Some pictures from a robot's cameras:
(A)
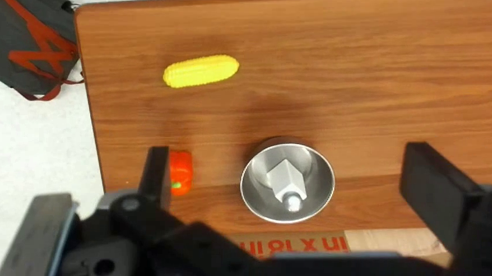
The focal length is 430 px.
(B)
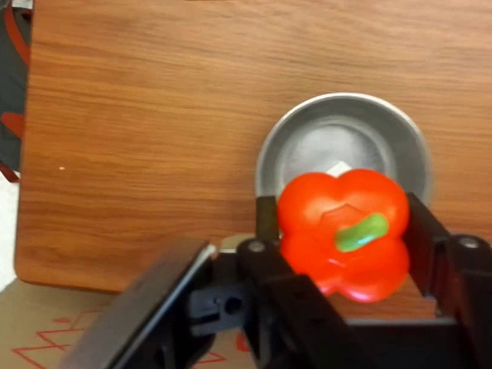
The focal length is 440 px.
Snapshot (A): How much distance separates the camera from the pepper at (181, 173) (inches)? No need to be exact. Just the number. 21
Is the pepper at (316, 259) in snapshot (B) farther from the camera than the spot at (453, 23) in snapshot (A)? no
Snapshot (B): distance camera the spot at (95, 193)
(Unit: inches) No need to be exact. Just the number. 15
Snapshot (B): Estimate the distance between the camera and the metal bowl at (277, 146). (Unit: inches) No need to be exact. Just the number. 13
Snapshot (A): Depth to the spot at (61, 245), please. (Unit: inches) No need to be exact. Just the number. 4
